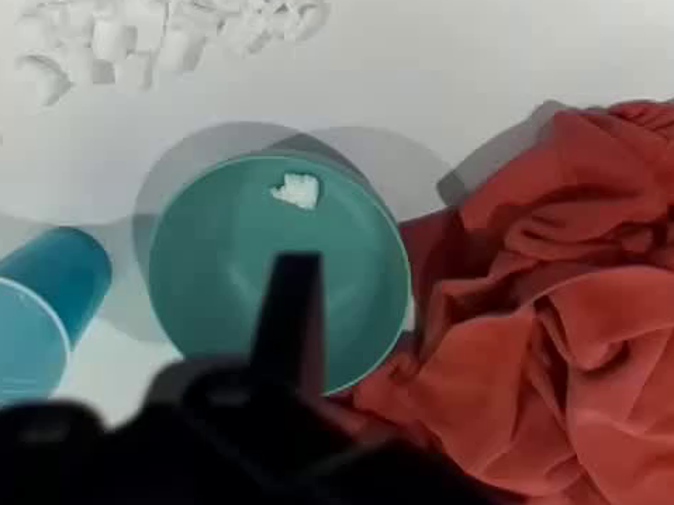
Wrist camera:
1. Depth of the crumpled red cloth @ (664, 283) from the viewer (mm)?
around 598mm
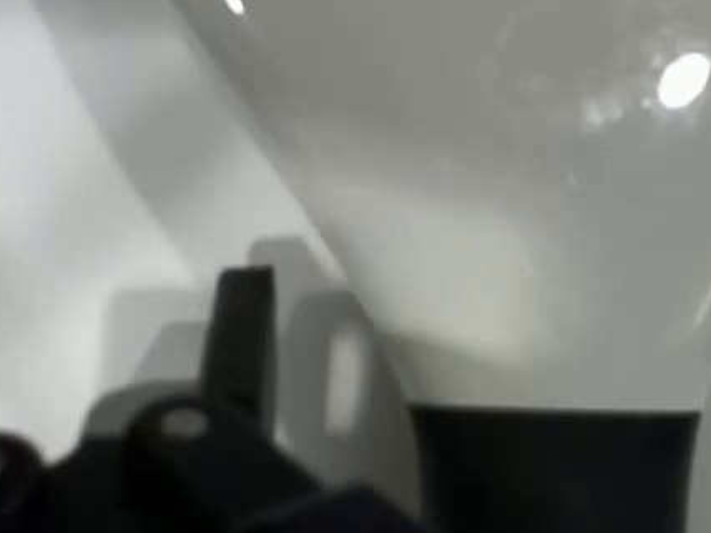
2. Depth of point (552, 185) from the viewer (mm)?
around 137mm
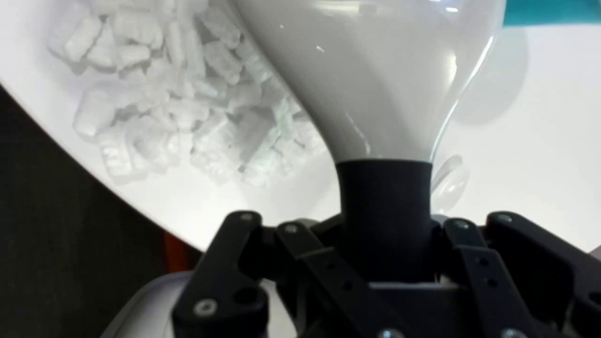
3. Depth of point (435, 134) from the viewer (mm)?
around 128mm
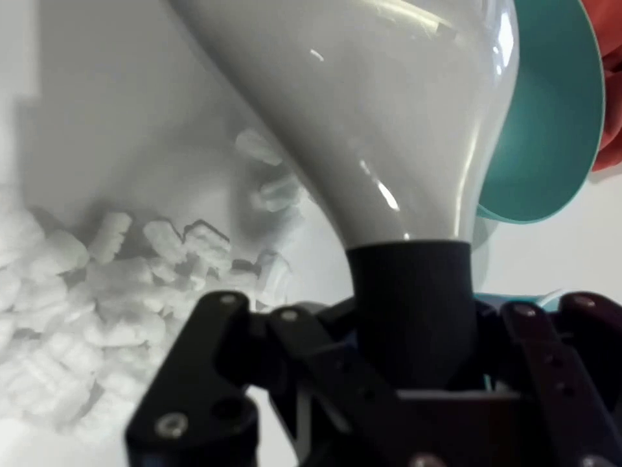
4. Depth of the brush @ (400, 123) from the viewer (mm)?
around 125mm
